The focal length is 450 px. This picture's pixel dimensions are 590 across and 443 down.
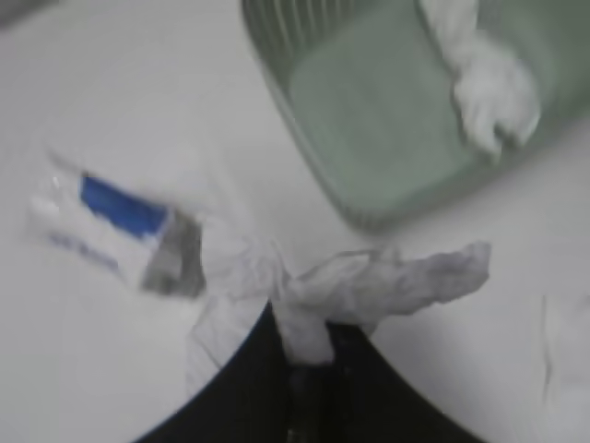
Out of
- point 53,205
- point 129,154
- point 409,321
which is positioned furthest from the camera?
point 129,154

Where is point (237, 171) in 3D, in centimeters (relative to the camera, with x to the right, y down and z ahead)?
(-4.3, -2.6, 32.1)

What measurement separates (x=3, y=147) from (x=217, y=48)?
16.9 cm

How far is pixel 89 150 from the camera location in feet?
1.068

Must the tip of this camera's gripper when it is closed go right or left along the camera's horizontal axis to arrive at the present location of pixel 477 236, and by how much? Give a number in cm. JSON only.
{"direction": "right", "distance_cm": 12.0}

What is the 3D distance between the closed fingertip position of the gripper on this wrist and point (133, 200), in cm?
12.7

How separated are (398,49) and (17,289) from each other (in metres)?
0.314

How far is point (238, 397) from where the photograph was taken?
7.3 cm

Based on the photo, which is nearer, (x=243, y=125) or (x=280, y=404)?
(x=280, y=404)

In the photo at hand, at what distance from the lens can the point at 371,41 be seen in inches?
13.24

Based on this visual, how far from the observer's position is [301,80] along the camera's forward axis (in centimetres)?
33.5

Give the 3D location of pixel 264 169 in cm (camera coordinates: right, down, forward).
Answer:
(-2.4, -2.7, 32.1)

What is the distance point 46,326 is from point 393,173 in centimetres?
25.5

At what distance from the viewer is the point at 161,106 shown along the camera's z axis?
33.2cm

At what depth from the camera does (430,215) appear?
313 millimetres

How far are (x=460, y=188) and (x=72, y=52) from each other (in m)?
0.301

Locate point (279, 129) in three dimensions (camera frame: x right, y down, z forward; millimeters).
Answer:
(-13, -56, 327)

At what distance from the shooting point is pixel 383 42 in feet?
1.102

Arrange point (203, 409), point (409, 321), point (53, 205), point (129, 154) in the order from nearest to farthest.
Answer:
point (203, 409) < point (53, 205) < point (409, 321) < point (129, 154)

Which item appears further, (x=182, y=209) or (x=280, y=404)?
(x=182, y=209)

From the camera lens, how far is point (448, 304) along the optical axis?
0.300 m

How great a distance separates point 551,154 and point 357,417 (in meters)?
0.311

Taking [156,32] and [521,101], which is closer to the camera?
[521,101]

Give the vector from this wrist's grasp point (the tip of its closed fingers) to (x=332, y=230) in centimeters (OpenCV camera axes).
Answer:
(2.2, -1.7, 19.1)

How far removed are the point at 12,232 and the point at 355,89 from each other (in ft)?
0.852

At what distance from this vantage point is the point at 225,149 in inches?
12.77

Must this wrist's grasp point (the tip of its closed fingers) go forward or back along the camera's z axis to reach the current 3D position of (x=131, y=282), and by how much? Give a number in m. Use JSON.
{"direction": "forward", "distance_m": 0.083}
